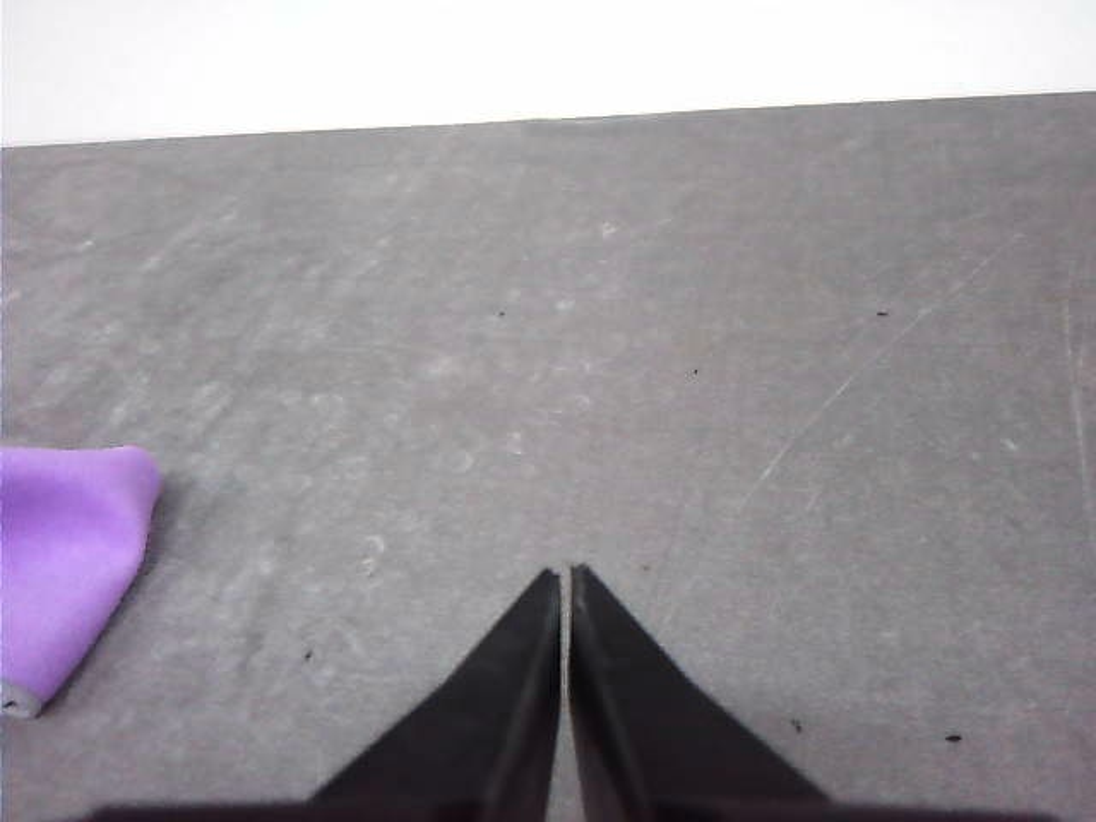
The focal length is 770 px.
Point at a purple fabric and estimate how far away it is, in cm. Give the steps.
Location: (77, 506)
Edges: (80, 451), (80, 660)
Size in pixels = 660 - 451 = 209 px
Real size ≈ 9.4 cm
Distance = focal length × real size / size in pixels = 770 × 9.4 / 209 = 34.6 cm
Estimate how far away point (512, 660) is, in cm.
9.2
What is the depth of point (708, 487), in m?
0.365
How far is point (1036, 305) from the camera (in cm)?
43.1
